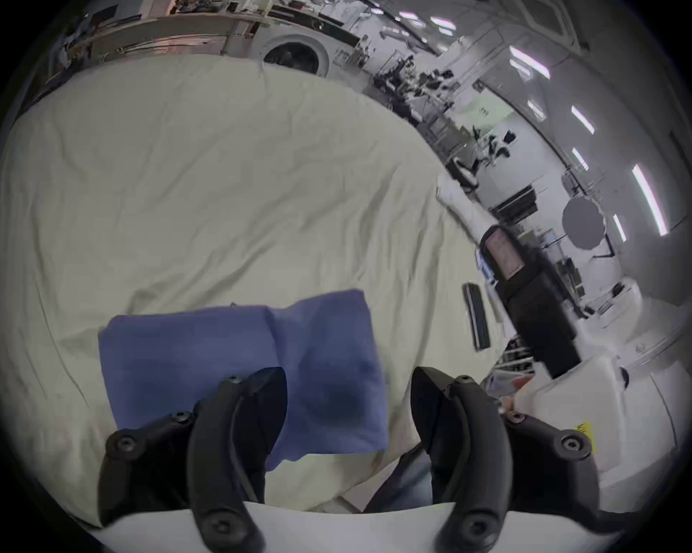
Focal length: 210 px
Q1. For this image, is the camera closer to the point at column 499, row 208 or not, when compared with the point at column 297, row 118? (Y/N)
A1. N

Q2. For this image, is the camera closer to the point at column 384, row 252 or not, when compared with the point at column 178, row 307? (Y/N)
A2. N

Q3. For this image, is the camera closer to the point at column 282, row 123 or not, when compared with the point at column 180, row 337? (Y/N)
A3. N

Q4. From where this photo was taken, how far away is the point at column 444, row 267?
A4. Looks like 41.7 centimetres.

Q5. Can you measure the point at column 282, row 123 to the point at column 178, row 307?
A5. That's roughly 37.0 centimetres.

